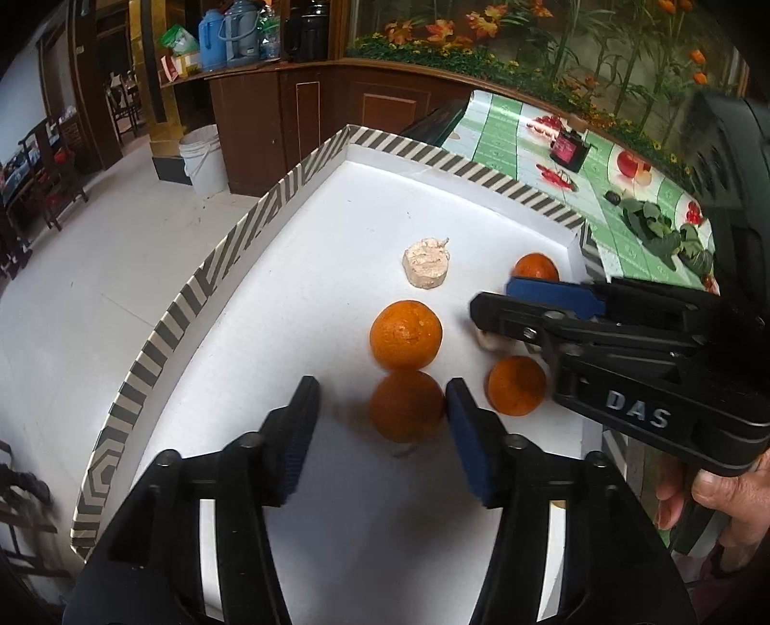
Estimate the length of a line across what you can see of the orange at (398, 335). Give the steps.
Real span ≈ 3.3 cm
Endpoints: (369, 335), (442, 335)
Apparent span = 442 - 369 = 73 px
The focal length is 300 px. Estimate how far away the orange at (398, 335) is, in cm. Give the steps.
Depth = focal length · real span / apparent span = 300 · 3.3 / 73 = 13.6 cm
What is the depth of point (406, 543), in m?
0.102
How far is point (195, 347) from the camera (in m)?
0.129
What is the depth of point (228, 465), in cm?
6.2
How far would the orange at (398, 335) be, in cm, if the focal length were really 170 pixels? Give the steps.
Depth = focal length · real span / apparent span = 170 · 3.3 / 73 = 7.7 cm
